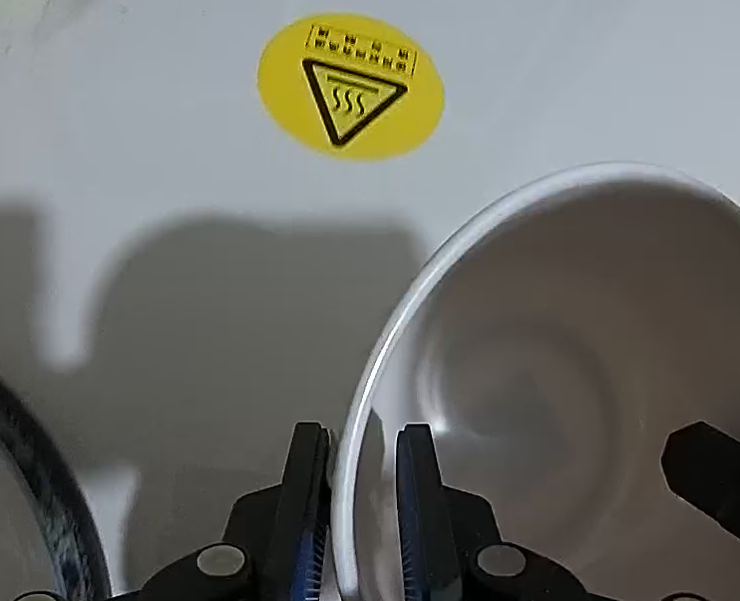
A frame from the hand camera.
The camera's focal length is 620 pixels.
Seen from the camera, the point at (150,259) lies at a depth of 25.2cm.
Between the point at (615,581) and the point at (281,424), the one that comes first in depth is the point at (615,581).
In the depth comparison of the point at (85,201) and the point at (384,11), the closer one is the point at (85,201).
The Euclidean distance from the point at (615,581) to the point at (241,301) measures 18.1cm.
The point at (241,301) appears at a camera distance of 25.5cm.
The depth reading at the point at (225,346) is 24.8cm.
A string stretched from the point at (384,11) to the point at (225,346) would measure 21.3cm.
